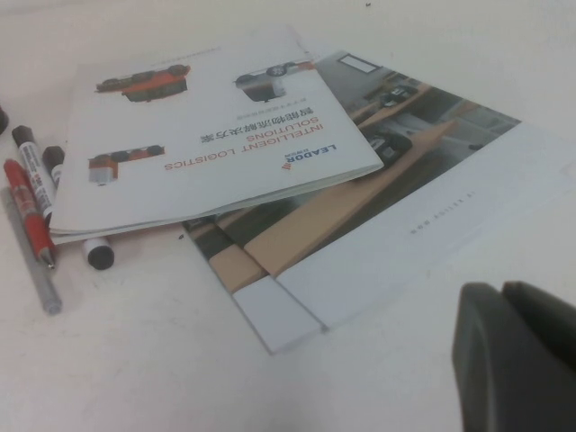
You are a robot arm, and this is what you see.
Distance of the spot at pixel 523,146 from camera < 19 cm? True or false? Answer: false
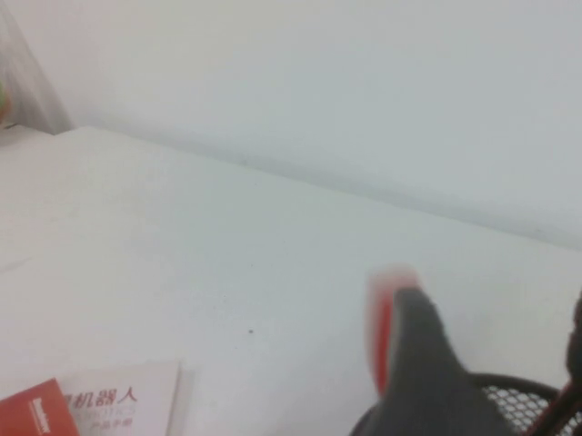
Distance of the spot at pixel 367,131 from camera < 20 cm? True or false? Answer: false
